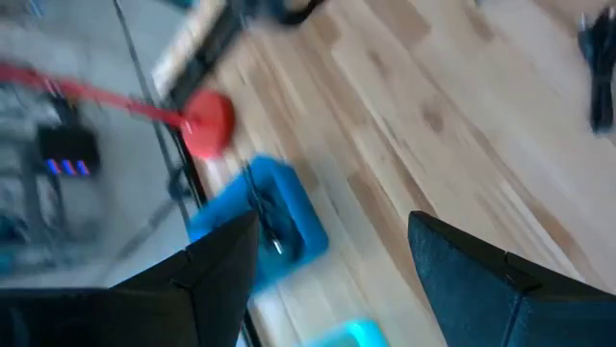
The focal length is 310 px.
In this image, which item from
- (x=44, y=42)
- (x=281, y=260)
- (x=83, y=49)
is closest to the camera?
(x=281, y=260)

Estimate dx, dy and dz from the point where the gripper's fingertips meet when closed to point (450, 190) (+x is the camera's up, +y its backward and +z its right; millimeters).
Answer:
(2, -284, 168)

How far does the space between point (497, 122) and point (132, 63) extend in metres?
3.590

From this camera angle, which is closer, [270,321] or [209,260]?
[209,260]

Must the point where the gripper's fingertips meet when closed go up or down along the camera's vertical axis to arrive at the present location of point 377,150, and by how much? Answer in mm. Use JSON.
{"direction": "up", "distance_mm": 57}

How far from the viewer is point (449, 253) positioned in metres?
0.081

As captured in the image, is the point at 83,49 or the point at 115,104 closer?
the point at 115,104

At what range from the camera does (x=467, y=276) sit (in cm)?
7.5

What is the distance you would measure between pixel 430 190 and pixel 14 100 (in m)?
5.268

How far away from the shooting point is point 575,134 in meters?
0.323

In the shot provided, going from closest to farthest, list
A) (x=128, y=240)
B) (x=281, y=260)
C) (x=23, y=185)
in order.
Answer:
1. (x=281, y=260)
2. (x=128, y=240)
3. (x=23, y=185)

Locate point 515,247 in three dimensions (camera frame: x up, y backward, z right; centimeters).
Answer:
(-8.0, -34.9, 23.2)

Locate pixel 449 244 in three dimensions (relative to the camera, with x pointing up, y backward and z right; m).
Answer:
(-0.018, -0.081, 0.036)

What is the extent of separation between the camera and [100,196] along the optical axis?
3384mm

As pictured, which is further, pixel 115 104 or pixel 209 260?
pixel 115 104

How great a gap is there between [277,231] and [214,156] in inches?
9.02

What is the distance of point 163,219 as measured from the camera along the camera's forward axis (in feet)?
8.503

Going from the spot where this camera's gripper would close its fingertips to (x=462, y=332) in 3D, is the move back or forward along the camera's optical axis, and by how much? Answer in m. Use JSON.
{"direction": "back", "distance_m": 0.032}

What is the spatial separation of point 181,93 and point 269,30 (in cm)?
29.4

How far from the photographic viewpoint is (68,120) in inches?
151.78

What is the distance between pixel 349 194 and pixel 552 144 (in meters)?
0.258

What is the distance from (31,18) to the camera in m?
4.722

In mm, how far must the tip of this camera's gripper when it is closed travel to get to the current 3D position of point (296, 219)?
356

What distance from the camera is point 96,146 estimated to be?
349.5 cm

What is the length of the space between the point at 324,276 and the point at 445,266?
1.443 feet

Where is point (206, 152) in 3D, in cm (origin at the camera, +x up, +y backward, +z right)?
(5.1, -66.3, -22.1)

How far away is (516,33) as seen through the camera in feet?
1.178
